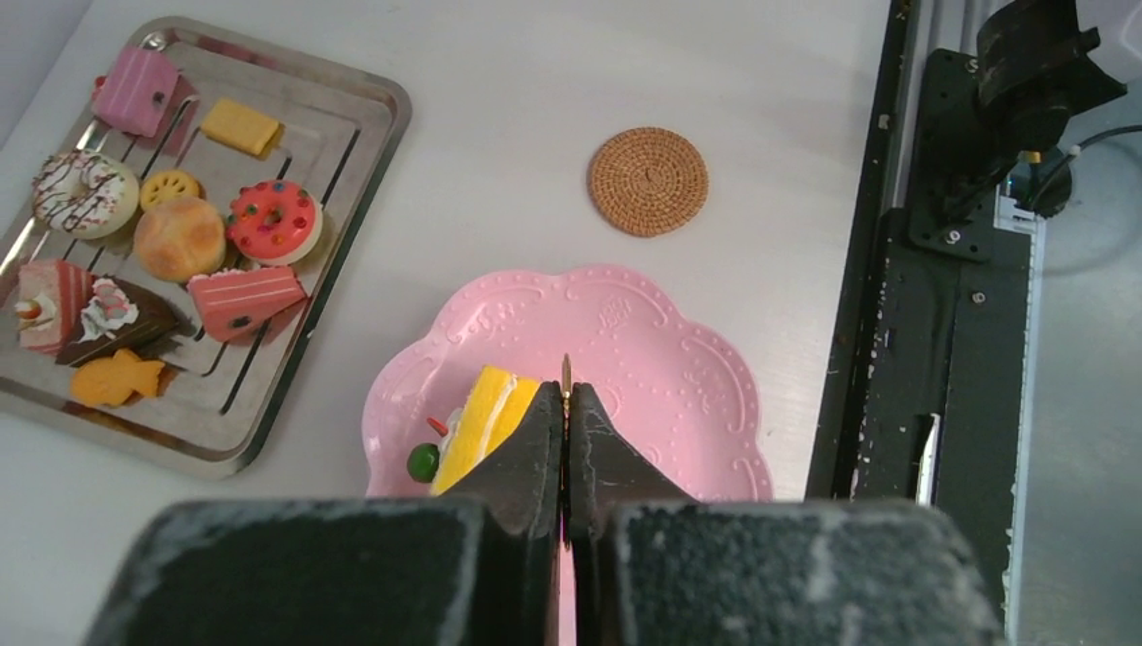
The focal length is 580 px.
Is it correct to say that the cake slice at [240, 296] sits farther from the camera than the yellow toy cake at [465, 450]?
A: no
B: yes
B: yes
Moving a pointer rightward across the image, is the cake slice at [240, 296] reached after the yellow toy cake at [465, 450]?
A: no
B: yes
A: no
If the photo is revealed on screen with a downward wipe, which of the cake slice at [240, 296] or the yellow toy cake at [465, 450] shows up first?
A: the cake slice
B: the yellow toy cake
A: the cake slice
If the wrist turned the camera away from the cake slice at [240, 296], would it be turning right or left?
A: left
B: right
B: right
Is it false that the tray at [195, 429] sits right of the photo's centre?
A: yes
B: no
A: yes
